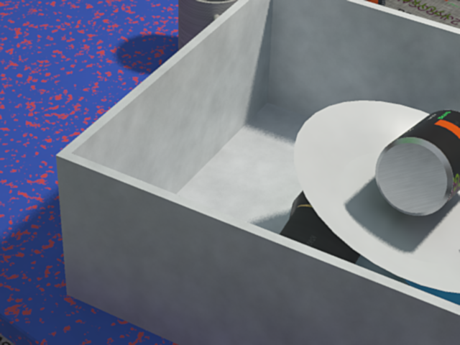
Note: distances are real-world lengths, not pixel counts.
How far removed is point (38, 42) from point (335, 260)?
697 millimetres

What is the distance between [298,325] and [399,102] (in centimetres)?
39.8

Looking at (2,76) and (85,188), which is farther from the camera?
(2,76)

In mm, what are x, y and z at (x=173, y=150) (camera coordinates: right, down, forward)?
(-59, -23, 1235)

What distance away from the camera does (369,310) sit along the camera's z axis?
3.125ft

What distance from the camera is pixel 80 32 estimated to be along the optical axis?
1539mm

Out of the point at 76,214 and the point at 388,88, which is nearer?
the point at 76,214

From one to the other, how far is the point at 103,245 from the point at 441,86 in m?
0.427

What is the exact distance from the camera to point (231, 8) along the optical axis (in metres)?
1.261

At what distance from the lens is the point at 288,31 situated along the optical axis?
1346 millimetres

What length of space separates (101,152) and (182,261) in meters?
0.138

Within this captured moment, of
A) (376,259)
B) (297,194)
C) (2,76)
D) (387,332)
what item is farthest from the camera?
(2,76)

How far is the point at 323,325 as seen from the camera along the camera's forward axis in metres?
0.990

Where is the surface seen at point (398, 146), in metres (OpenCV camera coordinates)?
(0.151, -0.024, 1.064)

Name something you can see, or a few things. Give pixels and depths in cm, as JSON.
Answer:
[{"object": "can", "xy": [422, 165], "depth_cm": 105.8}]

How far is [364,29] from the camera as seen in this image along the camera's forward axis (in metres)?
1.291

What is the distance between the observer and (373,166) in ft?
3.787

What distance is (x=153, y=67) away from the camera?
4.852 feet
